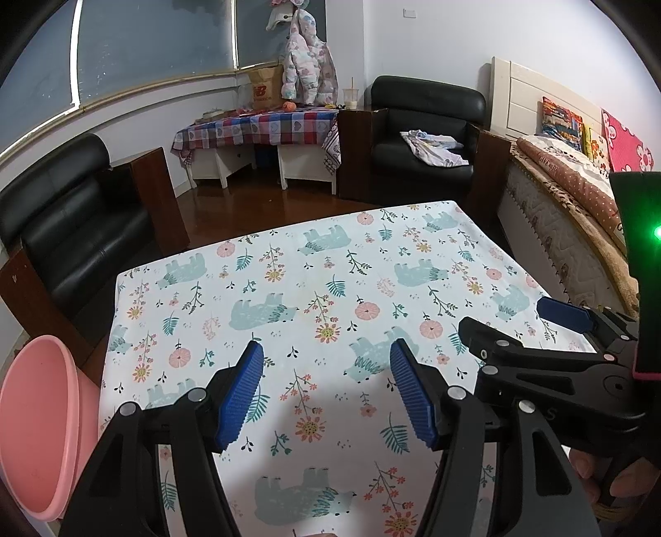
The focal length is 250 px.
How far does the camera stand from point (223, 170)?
1.680 metres

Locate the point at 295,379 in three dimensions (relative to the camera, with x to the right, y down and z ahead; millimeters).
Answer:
(-27, 77, 187)

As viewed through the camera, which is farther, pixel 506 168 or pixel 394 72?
pixel 394 72

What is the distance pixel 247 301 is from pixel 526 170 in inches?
46.24

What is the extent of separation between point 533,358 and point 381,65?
6.794 ft

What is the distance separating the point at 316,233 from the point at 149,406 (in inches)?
10.54

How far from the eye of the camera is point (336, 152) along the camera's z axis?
4.105 feet

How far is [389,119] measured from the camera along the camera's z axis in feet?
4.569

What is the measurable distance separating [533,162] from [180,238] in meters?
1.718

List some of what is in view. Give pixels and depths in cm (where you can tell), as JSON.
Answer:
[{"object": "checked-cloth side table", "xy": [264, 127], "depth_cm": 131.0}, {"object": "bed", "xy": [578, 199]}, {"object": "black armchair", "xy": [70, 224]}, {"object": "pink basin", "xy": [36, 428]}]

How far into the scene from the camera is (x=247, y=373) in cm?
9.6

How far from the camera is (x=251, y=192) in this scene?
5.396 feet

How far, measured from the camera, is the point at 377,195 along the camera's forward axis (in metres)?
1.354

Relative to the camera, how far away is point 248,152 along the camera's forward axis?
6.153 ft

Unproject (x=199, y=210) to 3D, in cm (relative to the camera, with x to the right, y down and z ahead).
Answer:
(-87.0, -47.4, 150.8)

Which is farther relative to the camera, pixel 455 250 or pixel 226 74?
pixel 226 74

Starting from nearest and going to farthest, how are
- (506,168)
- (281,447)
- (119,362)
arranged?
(281,447) < (119,362) < (506,168)

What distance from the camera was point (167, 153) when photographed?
4.898 ft
